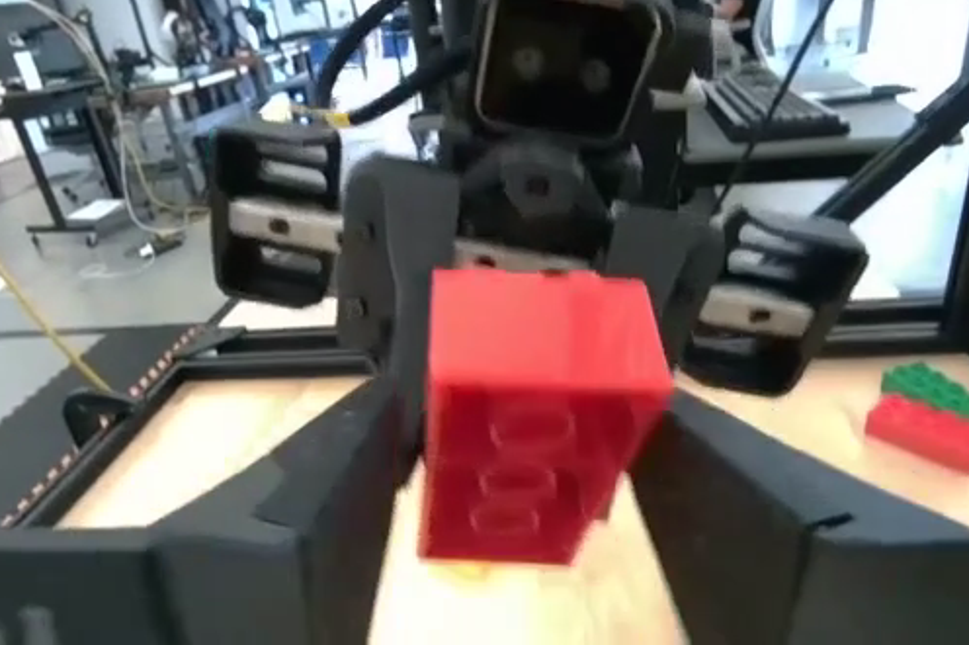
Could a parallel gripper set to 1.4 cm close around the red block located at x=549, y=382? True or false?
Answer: false
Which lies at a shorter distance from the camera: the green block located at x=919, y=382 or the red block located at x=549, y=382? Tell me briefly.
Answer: The red block is nearer the lens.
